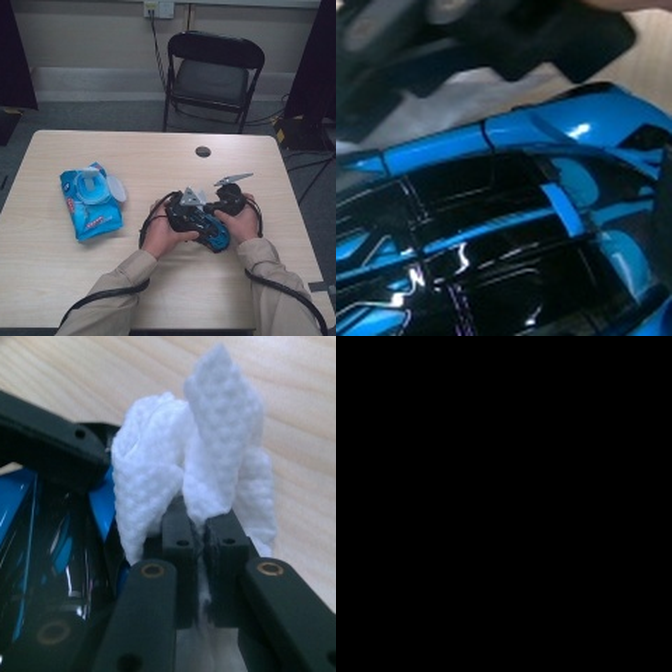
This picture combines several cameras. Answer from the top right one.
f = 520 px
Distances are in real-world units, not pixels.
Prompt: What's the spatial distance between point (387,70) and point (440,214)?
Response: Straight line: 1.2 inches.

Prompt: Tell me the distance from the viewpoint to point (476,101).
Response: About 5.2 inches from the camera.

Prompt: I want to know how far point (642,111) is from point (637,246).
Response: Just about 1.3 inches.

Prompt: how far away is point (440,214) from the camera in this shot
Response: It's about 3.9 inches away.

